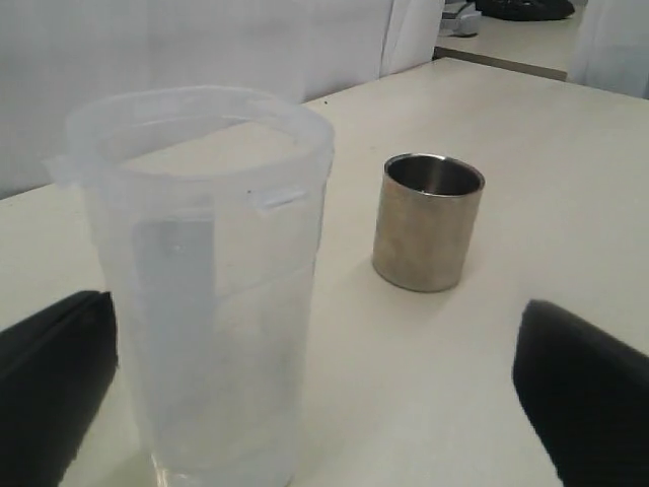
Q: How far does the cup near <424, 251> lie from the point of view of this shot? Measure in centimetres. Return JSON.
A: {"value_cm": 34.0}
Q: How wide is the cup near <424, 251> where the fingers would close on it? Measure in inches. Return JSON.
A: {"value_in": 2.5}
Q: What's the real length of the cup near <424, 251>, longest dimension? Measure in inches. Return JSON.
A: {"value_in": 4.1}
